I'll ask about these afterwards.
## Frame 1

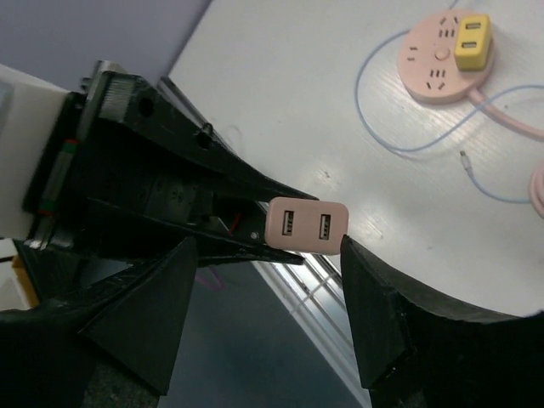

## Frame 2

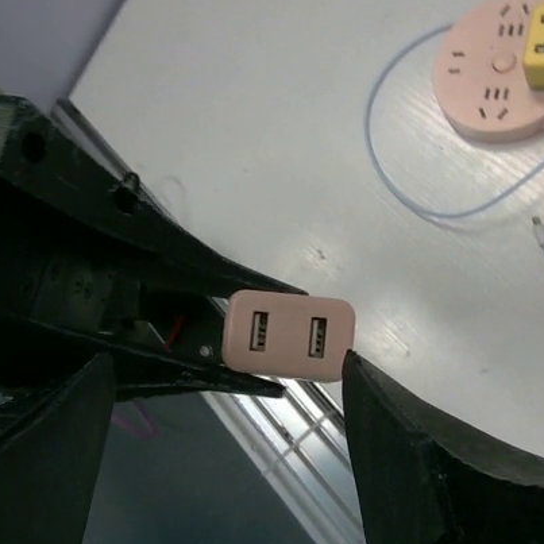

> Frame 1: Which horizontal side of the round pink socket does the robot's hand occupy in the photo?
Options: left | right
left
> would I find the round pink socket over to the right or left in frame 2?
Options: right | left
right
